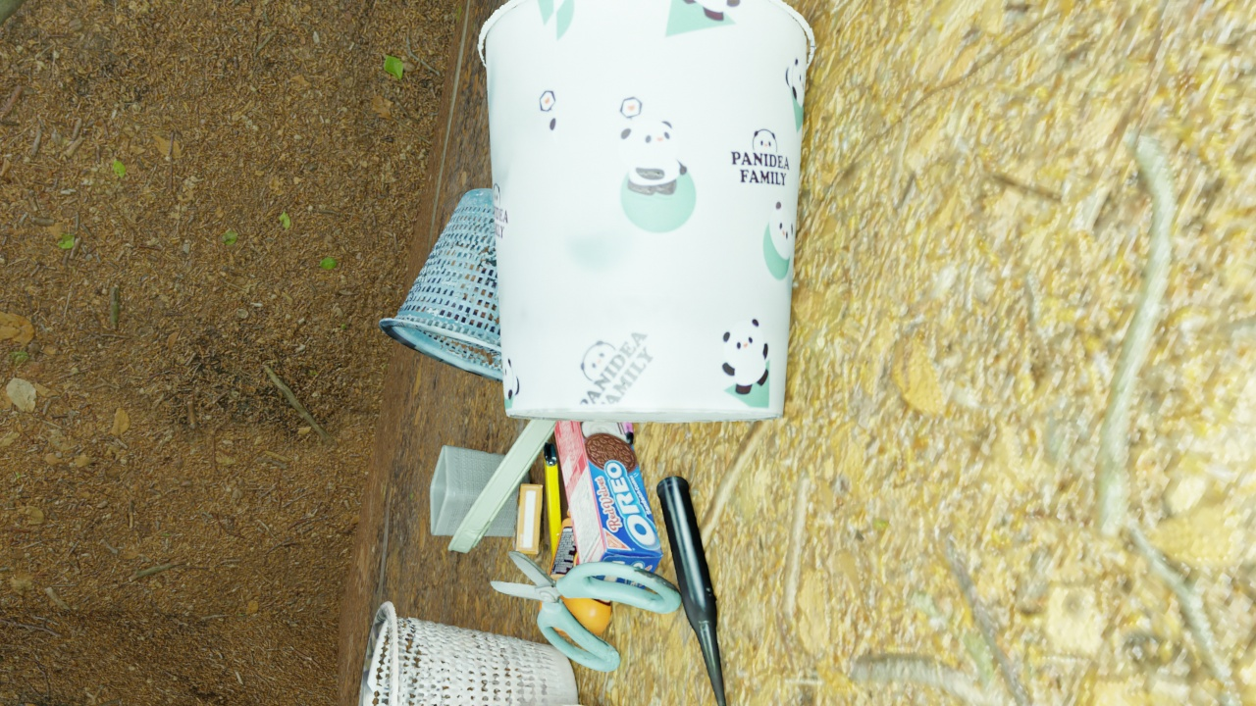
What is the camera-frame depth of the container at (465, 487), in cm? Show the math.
Edge pixels: (452, 445), (452, 535)
True span across the view ≈ 11.7 cm
Span in pixels = 535 - 445 = 90 px
Focal length ≈ 900 px
Distance = focal length * true span / span in pixels = 900 * 11.7 / 90 = 117.0 cm
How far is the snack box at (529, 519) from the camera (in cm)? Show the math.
Edge pixels: (530, 483), (526, 554)
True span across the view ≈ 8.2 cm
Span in pixels = sqrt((530 - 526)^2 + (554 - 483)^2) = 71 px
Distance = focal length * true span / span in pixels = 900 * 8.2 / 71 = 103.9 cm
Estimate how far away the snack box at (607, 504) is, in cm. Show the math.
Edge pixels: (595, 421), (620, 562)
True span across the view ≈ 13.2 cm
Span in pixels = sqrt((620 - 595)^2 + (562 - 421)^2) = 143 px
Distance = focal length * true span / span in pixels = 900 * 13.2 / 143 = 83.1 cm
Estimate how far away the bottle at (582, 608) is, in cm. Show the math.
Edge pixels: (561, 527), (607, 627)
True span across the view ≈ 10.5 cm
Span in pixels = sqrt((607 - 561)^2 + (627 - 527)^2) = 110 px
Distance = focal length * true span / span in pixels = 900 * 10.5 / 110 = 85.9 cm
